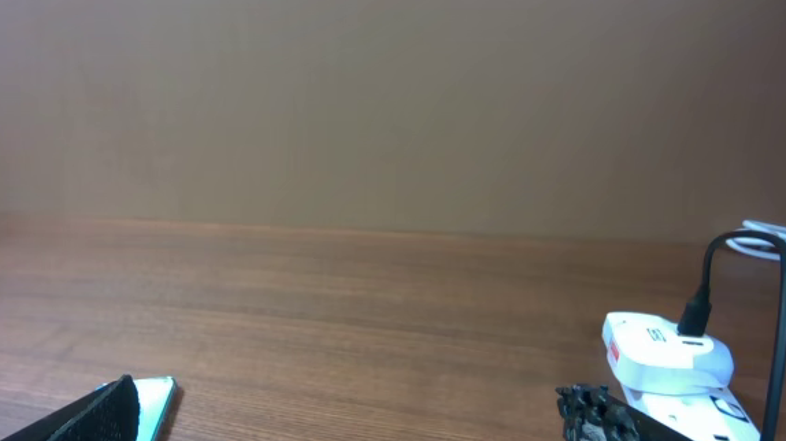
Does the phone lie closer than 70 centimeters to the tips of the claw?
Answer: Yes
